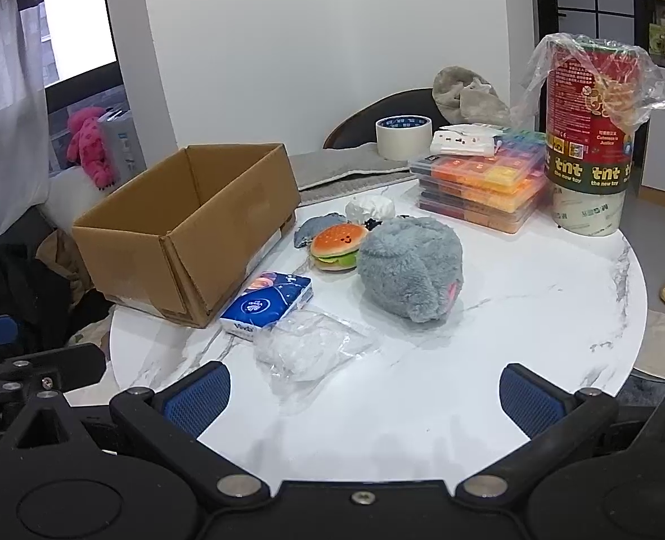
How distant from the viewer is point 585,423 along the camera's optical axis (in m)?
0.07

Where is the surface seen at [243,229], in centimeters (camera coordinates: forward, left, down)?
(38.2, 8.3, -3.8)

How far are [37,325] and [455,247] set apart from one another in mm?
1612

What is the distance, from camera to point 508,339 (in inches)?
11.55

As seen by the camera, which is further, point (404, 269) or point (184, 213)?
point (184, 213)

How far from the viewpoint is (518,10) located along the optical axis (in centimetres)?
83.1

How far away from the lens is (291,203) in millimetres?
458

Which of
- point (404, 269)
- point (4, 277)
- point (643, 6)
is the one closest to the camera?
point (404, 269)

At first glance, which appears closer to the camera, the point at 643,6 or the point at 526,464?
the point at 526,464

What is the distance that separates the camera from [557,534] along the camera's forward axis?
0.135ft

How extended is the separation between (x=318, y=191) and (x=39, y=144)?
5.486 feet

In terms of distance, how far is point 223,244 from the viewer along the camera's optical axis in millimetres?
360

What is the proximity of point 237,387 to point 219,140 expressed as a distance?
732 mm

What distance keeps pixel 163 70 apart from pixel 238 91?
196 millimetres

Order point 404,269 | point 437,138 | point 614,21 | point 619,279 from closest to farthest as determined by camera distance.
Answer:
1. point 404,269
2. point 619,279
3. point 437,138
4. point 614,21

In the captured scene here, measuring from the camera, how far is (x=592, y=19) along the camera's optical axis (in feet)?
5.89

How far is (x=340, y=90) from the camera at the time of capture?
3.674ft

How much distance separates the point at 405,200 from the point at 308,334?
0.888 feet

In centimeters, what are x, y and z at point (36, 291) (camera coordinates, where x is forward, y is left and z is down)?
(135.6, 117.5, 8.7)

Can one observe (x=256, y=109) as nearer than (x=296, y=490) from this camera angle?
No

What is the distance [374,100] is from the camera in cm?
115.6

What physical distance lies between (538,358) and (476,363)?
1.86 inches

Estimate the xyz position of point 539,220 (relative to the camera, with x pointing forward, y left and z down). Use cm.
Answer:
(42.5, -23.0, -5.5)
